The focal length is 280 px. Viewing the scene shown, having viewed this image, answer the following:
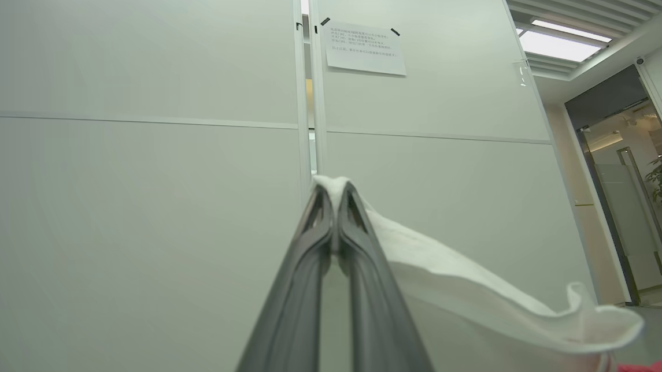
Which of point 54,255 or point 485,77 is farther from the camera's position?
point 485,77

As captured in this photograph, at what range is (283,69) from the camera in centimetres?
89.8

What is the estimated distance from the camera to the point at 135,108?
736 millimetres

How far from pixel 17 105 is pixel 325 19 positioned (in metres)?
0.967

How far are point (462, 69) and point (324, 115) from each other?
0.685 metres

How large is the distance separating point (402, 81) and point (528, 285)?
81.9cm

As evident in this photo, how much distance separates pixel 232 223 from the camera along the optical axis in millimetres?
723

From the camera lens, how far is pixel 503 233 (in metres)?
0.961

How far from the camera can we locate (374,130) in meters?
0.942

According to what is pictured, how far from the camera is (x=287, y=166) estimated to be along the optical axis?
2.651 ft

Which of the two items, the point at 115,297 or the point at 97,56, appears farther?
the point at 97,56

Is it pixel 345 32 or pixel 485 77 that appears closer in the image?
pixel 345 32

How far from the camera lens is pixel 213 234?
70.3cm

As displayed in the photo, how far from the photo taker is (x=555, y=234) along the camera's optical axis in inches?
40.43

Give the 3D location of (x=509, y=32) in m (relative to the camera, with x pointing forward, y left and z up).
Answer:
(1.330, -0.878, 0.755)

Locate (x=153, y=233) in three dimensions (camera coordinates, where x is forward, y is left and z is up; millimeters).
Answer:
(668, 429, -115)

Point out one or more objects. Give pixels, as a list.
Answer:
- white sleeve [476,299]

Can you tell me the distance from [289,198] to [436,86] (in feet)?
2.430
